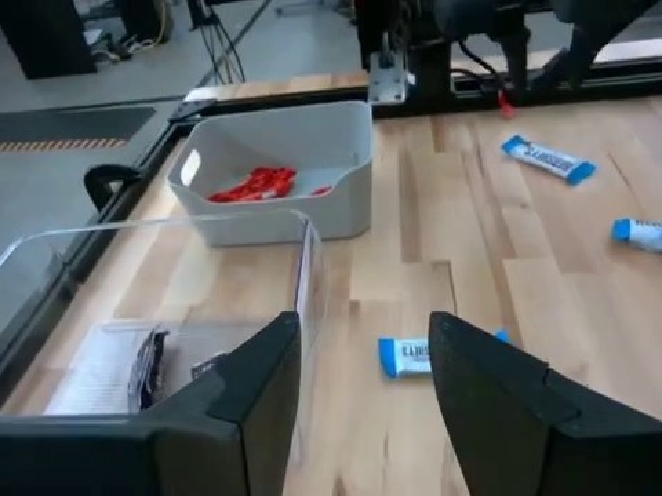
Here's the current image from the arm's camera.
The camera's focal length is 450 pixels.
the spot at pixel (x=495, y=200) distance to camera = 17.7 inches
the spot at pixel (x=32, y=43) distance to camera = 137.1 inches
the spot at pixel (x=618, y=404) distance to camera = 2.5 inches
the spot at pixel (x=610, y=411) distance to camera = 2.4 inches
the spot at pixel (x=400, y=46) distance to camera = 22.4 inches
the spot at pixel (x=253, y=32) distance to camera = 145.0 inches
